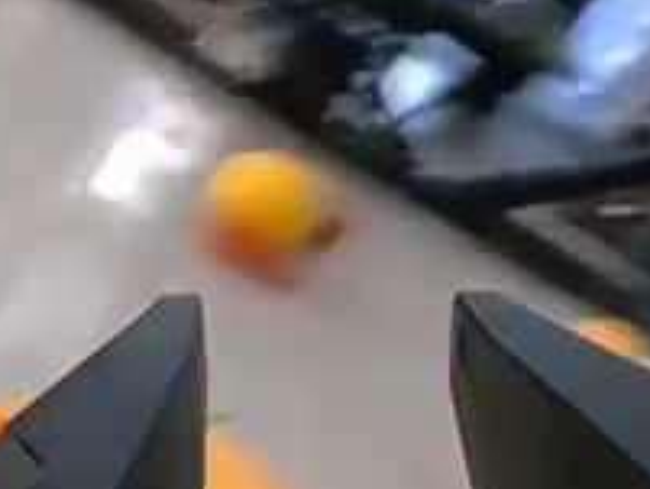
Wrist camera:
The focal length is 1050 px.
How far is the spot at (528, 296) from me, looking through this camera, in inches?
approximately 29.6 inches
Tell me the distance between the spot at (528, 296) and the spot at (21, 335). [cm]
approximately 44.3 centimeters
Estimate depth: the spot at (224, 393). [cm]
approximately 43.8 centimeters
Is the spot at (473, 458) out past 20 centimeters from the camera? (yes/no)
no
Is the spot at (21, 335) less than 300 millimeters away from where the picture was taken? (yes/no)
no
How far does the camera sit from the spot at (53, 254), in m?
approximately 0.448 meters
